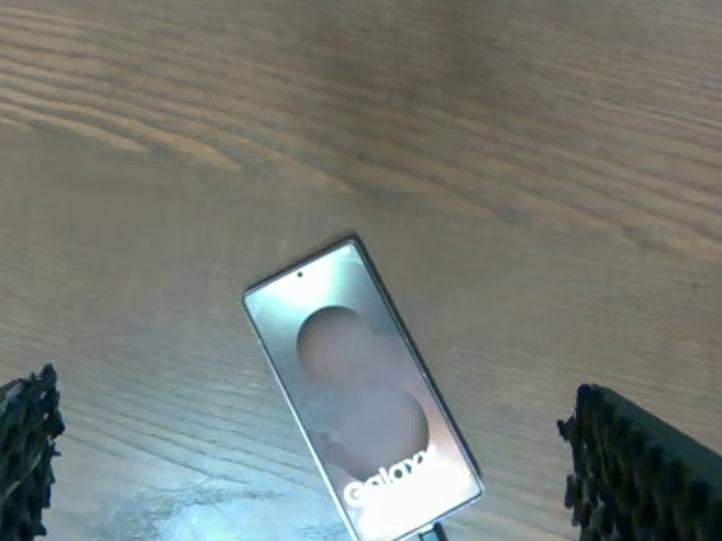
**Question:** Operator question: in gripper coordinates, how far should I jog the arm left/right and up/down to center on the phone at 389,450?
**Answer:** 3.7 cm right, 21.1 cm down.

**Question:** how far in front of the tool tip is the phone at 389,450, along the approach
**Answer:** 18.3 cm.

